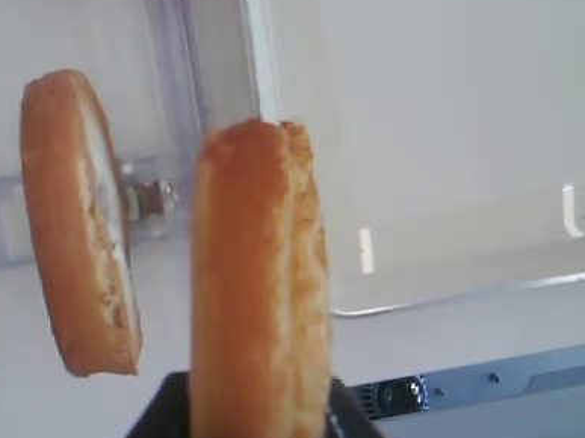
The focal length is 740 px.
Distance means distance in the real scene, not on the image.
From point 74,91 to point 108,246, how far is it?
4.4 centimetres

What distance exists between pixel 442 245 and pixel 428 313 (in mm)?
29

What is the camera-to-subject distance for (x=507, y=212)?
1.006 feet

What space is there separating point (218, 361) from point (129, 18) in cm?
21.3

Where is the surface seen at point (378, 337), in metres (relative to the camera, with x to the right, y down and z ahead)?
(0.035, 0.049, 0.307)

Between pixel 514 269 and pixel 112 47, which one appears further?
pixel 514 269

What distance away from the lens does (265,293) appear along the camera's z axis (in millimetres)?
88

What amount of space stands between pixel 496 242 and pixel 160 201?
13.7 cm

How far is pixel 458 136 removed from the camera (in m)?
0.299

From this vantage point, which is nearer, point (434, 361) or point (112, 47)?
point (112, 47)

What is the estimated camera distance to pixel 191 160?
0.283 metres

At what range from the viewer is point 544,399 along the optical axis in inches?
21.05

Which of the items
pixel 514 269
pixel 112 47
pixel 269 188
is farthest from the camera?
pixel 514 269

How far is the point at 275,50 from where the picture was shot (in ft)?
0.928

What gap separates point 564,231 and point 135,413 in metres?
0.189

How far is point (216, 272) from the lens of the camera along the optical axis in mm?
90

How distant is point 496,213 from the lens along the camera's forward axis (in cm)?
30.6

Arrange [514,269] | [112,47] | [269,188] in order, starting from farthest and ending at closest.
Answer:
1. [514,269]
2. [112,47]
3. [269,188]

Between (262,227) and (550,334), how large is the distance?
25.8cm

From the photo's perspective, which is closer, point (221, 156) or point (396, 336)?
point (221, 156)

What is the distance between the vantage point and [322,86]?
0.288m

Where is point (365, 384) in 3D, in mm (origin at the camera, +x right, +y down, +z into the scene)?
(30, 70, 312)

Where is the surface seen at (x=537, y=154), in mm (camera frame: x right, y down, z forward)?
(98, -26, 305)
